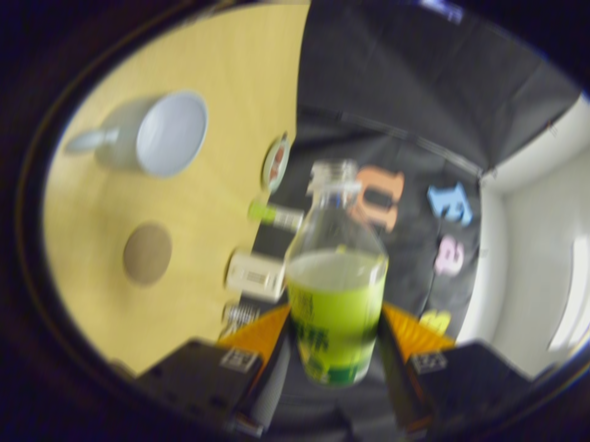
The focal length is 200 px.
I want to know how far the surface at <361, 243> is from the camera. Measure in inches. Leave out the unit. 4.0
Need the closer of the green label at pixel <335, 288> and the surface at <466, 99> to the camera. green label at pixel <335, 288>
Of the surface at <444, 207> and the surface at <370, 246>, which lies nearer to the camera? surface at <370, 246>
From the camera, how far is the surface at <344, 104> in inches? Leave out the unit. 33.1
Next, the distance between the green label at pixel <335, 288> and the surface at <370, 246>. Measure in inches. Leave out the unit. 1.3
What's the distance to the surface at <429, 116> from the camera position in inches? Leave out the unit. 29.0
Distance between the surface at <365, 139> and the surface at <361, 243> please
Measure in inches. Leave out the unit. 39.7
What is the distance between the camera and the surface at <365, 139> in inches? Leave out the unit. 35.8
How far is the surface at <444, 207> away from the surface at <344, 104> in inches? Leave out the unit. 34.4
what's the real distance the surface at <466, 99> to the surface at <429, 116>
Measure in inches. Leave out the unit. 10.8
